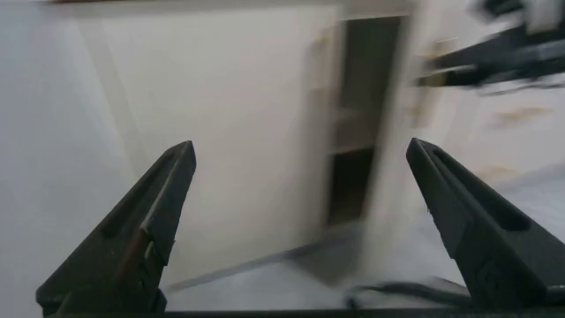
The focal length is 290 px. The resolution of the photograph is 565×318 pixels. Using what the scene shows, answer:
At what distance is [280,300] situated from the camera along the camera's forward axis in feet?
2.634

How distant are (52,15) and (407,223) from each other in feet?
3.503

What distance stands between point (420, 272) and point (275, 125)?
0.674 meters

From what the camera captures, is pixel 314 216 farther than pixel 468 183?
Yes

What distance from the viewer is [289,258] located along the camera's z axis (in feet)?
2.976

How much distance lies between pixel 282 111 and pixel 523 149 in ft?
3.211

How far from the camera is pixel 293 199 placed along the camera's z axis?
730 millimetres

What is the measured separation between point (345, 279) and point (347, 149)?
415mm

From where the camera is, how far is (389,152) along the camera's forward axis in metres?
0.754

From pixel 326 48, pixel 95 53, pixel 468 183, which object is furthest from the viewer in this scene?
pixel 326 48

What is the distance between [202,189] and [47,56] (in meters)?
0.337

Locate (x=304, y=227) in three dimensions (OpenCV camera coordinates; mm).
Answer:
(65, 185, 812)

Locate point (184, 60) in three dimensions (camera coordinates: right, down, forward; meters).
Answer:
(-0.151, -0.159, 0.450)

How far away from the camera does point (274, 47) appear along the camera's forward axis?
490 millimetres

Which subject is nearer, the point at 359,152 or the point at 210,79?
the point at 210,79

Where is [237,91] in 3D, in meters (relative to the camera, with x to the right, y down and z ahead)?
(-0.077, -0.125, 0.511)

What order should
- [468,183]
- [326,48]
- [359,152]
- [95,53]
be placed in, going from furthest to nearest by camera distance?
[359,152], [326,48], [95,53], [468,183]

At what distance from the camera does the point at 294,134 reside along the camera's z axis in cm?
61.5

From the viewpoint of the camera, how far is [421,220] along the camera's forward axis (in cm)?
103.3

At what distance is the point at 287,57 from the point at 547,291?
1.636ft

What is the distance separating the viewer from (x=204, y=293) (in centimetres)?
81.0

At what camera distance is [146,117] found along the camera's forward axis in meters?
0.476

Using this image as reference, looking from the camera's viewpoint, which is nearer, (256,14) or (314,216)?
(256,14)
